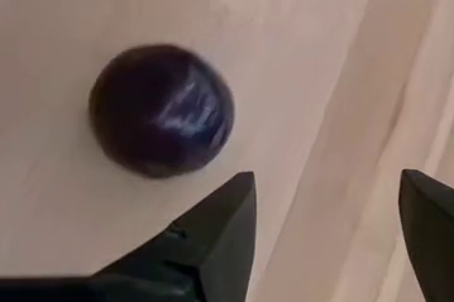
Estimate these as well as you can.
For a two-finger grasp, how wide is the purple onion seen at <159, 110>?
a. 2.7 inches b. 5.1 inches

a

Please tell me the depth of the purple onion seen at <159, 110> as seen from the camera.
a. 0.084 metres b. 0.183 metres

b

